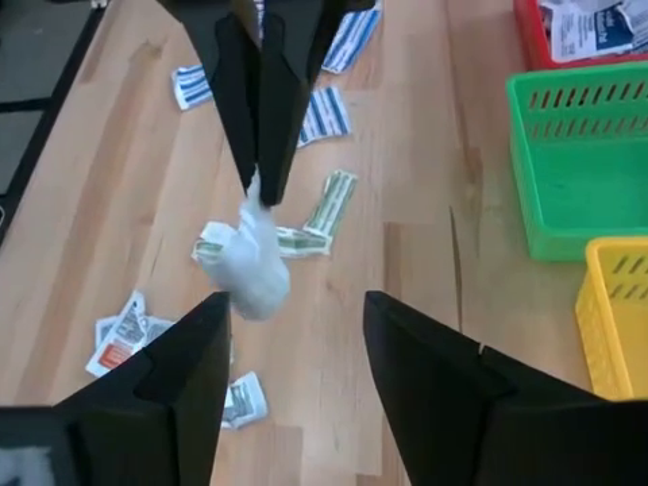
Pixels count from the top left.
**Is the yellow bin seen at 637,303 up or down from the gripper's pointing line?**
down

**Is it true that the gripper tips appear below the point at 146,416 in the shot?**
no

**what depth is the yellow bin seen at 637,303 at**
24 centimeters

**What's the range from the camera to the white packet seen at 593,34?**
27 centimeters

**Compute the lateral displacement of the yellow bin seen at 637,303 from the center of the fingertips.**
right 19 centimeters

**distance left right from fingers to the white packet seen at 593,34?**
right 20 centimeters

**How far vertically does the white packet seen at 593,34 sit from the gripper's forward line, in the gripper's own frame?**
up 8 centimeters

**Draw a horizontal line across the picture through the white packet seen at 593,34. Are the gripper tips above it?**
no

